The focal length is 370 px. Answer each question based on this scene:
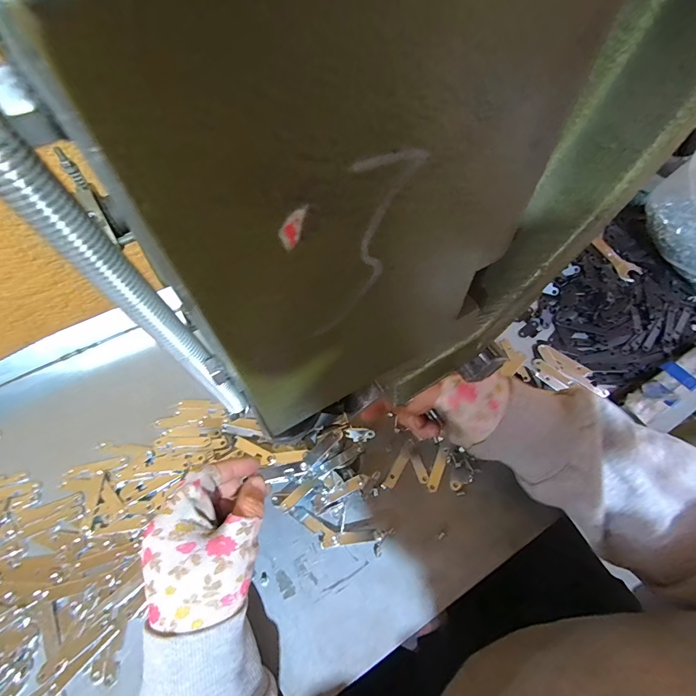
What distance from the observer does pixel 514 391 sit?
0.286 m

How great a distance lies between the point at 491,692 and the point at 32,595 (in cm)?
36.2

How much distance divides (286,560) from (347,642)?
2.98 inches

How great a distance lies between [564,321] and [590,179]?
32.9cm

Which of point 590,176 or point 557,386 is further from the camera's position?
point 557,386

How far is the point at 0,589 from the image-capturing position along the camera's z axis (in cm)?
30.4

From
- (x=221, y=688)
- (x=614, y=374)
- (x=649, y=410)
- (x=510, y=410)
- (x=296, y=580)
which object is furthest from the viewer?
(x=614, y=374)

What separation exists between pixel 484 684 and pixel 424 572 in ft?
0.285

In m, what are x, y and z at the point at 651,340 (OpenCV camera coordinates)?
(0.329, -0.008, 0.406)

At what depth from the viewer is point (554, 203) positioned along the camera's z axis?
14.5 centimetres

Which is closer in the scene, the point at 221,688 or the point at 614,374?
the point at 221,688

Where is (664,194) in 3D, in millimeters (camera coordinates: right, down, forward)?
(395, -192, 466)

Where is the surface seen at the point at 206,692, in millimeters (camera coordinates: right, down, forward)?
(-81, 197, 213)

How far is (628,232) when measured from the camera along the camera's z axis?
48.9 centimetres

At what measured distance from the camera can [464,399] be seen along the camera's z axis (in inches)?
11.01

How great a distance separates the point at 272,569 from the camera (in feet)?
1.026

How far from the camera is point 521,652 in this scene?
0.293m

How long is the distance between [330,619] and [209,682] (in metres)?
0.106

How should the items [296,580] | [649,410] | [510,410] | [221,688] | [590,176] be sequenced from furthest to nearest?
[649,410] > [296,580] > [510,410] > [221,688] > [590,176]

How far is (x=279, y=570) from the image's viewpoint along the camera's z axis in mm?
312

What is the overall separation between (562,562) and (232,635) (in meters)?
0.390

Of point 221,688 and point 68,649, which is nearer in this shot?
point 221,688

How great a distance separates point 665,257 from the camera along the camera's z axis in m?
0.448
